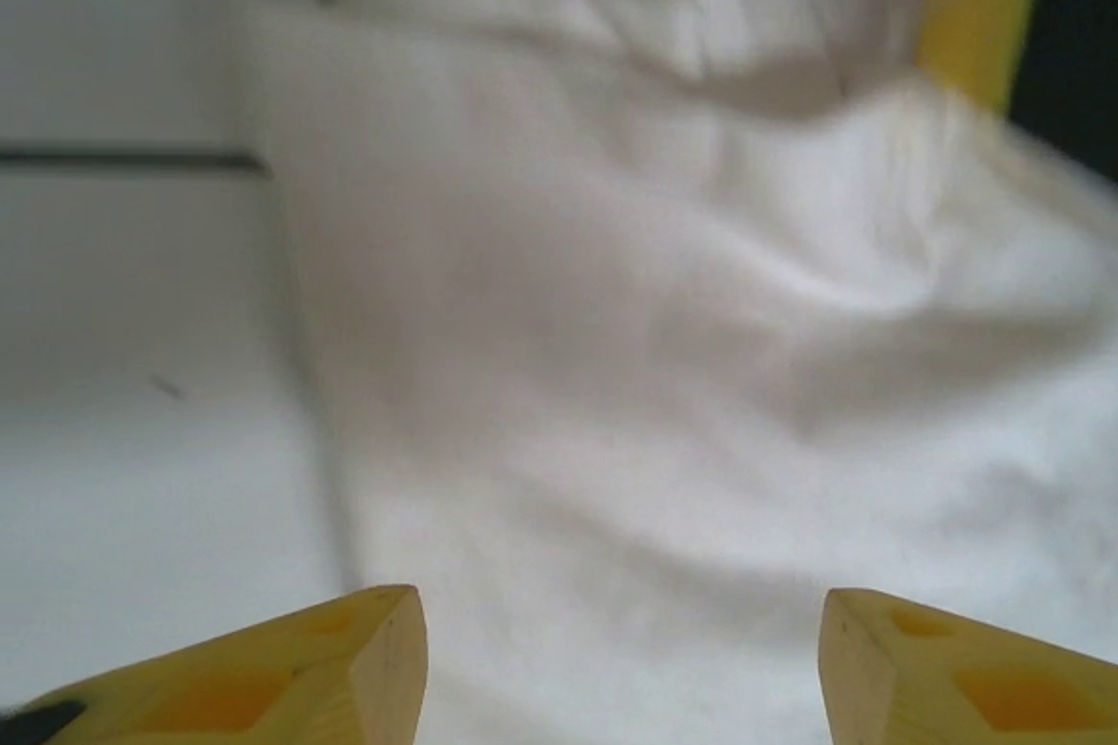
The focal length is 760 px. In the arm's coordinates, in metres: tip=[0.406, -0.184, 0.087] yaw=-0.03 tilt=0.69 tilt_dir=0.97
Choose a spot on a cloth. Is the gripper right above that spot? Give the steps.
Cloth: at (730, 363)
Going straight down, the gripper lands at: (476, 541)
Error right in the picture ≈ 0.064 m
Error up in the picture ≈ 0.040 m
Picture right, in the arm's axes = (cos(yaw), sin(yaw)) = (cos(-0.03), sin(-0.03)) = (1.000, -0.030)
Picture up, in the arm's axes = (-sin(yaw), cos(yaw)) = (0.030, 1.000)
Move = error right · picture right + error up · picture up = 0.064 · (1.000, -0.030) + 0.040 · (0.030, 1.000) = (0.065, 0.038) m
New position = tip + move = (0.406, -0.184) + (0.065, 0.038) = (0.471, -0.146) m
Distance to move = √(0.065² + 0.038²) = 0.075 m
Lined up (within 0.02 m)? 0.075 ≥ 0.02, so no
